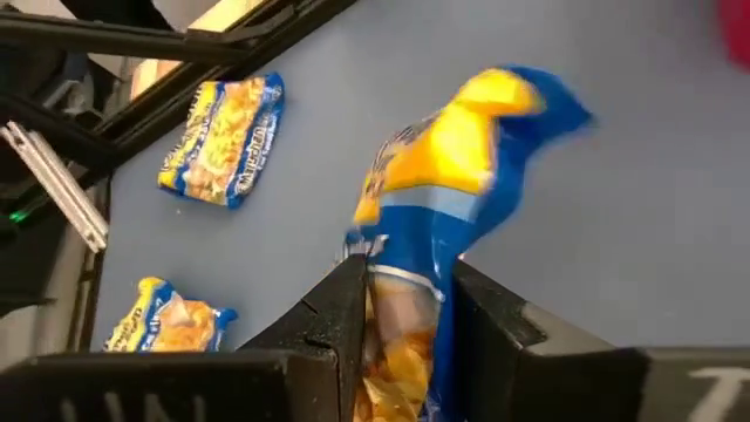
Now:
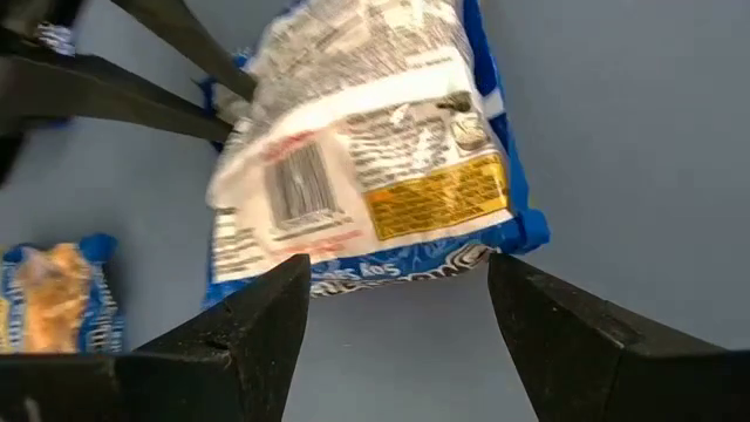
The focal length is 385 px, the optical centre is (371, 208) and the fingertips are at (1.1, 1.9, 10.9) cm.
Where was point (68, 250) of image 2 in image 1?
[204, 310]
